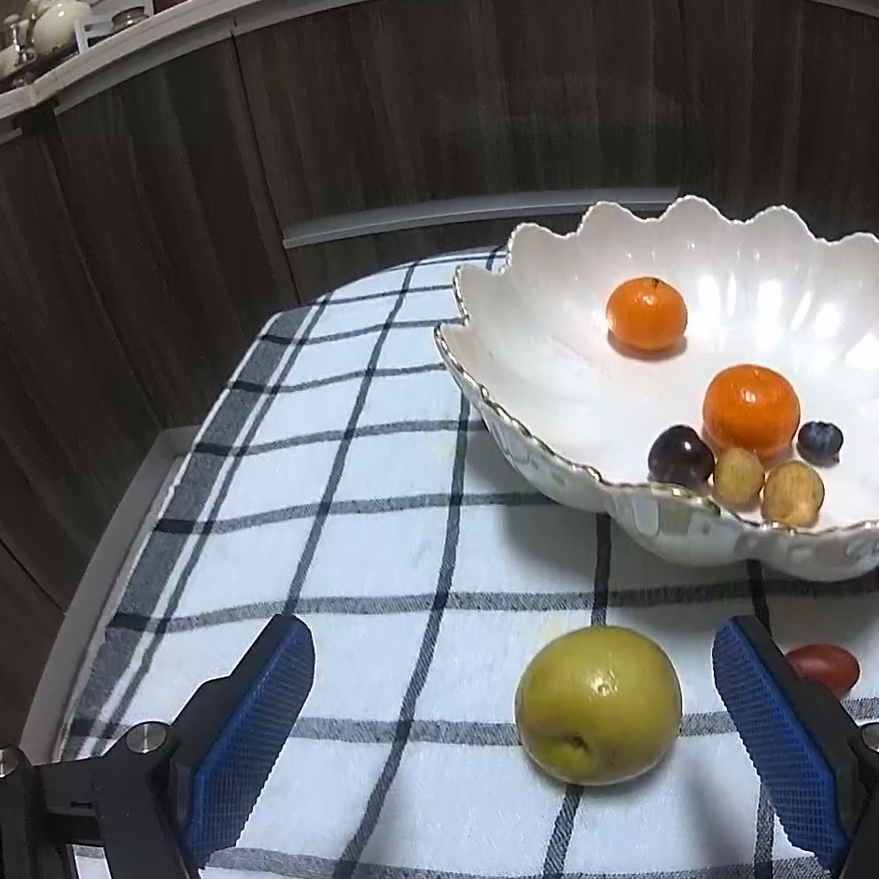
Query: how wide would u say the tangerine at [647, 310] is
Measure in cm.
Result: 4.5 cm
